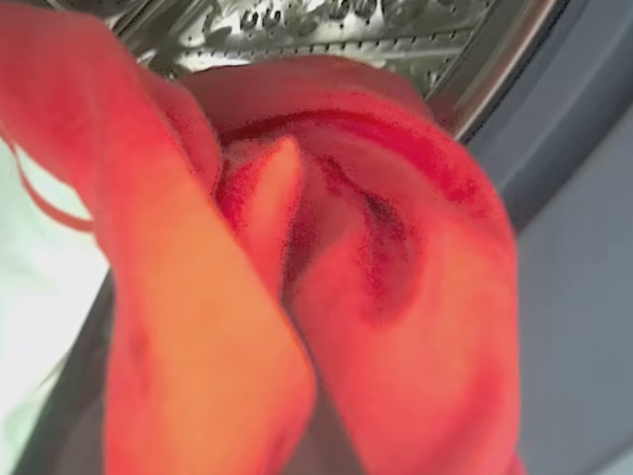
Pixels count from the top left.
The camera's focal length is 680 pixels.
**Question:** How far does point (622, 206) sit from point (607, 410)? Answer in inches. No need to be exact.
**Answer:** 2 inches.

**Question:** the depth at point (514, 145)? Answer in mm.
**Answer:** 191 millimetres.

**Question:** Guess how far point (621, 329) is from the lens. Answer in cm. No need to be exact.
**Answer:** 16 centimetres.

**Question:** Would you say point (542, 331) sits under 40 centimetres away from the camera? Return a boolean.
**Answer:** True

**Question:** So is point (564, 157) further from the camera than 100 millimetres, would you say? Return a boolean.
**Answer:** True

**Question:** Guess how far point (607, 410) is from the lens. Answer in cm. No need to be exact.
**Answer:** 16 centimetres.

